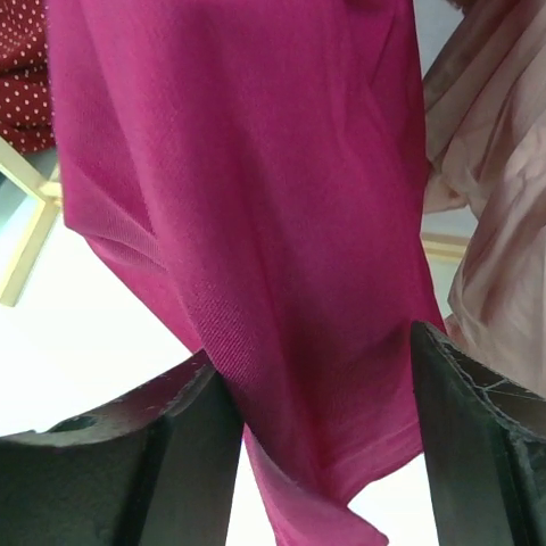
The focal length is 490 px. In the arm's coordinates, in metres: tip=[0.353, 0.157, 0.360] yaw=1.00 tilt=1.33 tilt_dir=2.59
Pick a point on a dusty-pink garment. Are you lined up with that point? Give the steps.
Dusty-pink garment: pixel (239, 116)
Where the gripper would land, going straight down: (330, 330)
Gap right in the picture ≈ -0.012 m
Gap up in the picture ≈ 0.021 m
Picture right, in the arm's axes = (cos(yaw), sin(yaw)) = (cos(1.00), sin(1.00)) = (0.540, 0.841)
Picture up, in the arm's axes = (-sin(yaw), cos(yaw)) = (-0.841, 0.540)
Move = gap right × picture right + gap up × picture up = -0.012 × (0.540, 0.841) + 0.021 × (-0.841, 0.540) = (-0.024, 0.001) m
Goal = tip + move = (0.353, 0.157) + (-0.024, 0.001) = (0.329, 0.158) m
Length of the move = √((-0.024)² + 0.001²) = 0.024 m
Lined up (within 0.02 m)? 0.024 ≥ 0.02, so no
